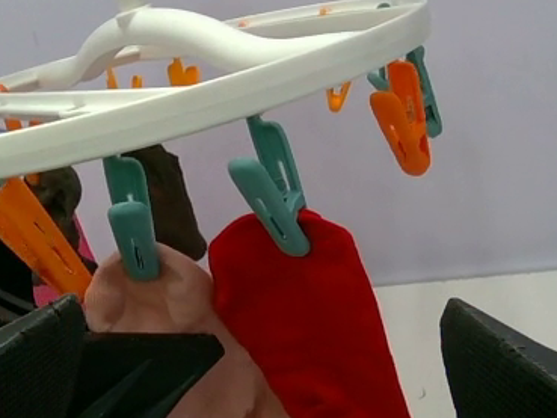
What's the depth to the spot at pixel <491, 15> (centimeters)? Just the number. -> 61.1
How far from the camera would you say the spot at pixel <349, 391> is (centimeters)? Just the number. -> 27.8
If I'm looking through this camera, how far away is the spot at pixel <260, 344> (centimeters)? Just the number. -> 27.8
